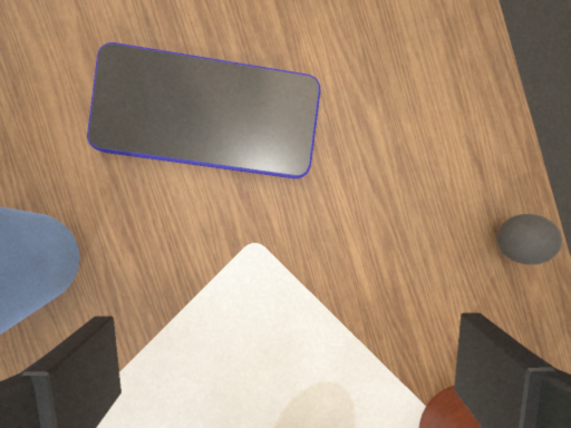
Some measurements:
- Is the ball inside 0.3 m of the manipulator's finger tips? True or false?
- True
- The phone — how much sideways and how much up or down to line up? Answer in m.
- 0.055 m left / 0.090 m up
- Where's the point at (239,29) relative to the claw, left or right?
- Left
